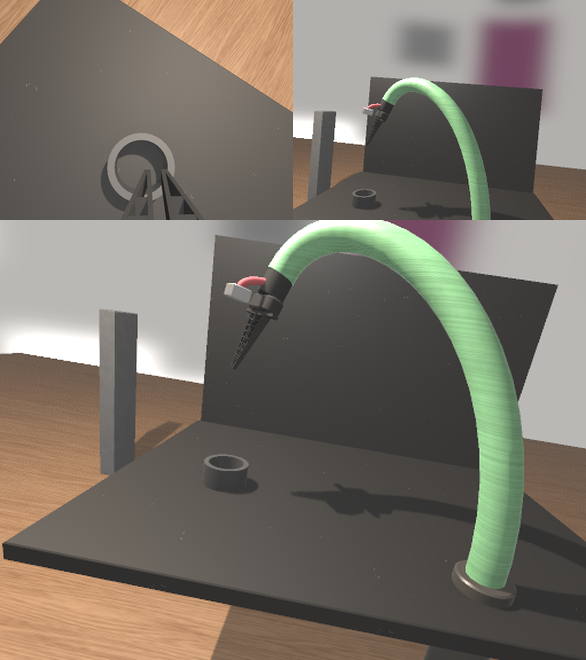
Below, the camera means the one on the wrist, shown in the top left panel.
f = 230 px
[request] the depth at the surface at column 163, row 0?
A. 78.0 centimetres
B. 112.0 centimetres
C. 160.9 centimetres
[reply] B.
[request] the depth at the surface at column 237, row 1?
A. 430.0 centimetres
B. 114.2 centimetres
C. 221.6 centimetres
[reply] B.
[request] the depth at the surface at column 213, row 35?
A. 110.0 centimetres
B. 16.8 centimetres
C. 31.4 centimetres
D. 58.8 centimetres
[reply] A.
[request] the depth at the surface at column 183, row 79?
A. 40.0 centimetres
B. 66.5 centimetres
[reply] A.
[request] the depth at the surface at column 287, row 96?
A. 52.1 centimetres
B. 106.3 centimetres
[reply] B.
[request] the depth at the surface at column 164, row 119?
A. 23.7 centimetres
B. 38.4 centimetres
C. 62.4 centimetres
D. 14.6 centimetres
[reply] B.
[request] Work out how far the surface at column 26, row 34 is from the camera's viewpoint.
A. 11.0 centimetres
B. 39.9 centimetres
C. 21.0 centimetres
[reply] B.
